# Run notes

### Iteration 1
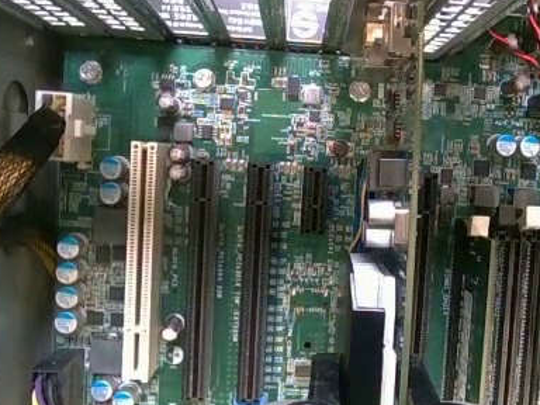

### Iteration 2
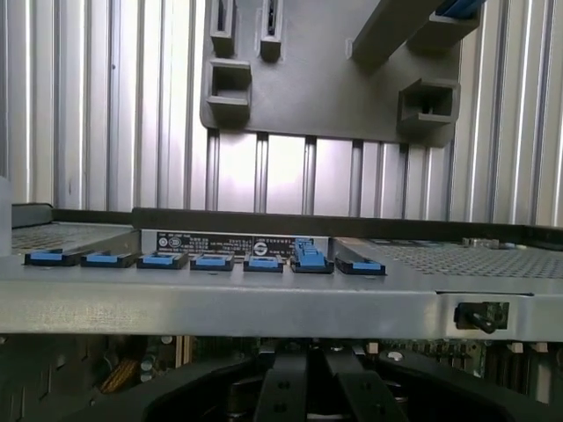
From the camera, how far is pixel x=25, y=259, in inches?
4.9
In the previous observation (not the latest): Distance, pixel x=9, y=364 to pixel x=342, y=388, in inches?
4.8
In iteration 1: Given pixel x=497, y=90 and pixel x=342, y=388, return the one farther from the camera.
pixel x=497, y=90
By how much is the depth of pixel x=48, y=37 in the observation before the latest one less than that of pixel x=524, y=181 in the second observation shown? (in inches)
3.5
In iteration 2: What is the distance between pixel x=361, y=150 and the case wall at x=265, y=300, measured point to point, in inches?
8.0
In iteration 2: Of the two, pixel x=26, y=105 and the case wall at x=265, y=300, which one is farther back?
pixel x=26, y=105
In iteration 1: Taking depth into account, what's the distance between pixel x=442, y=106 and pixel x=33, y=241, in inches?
6.1
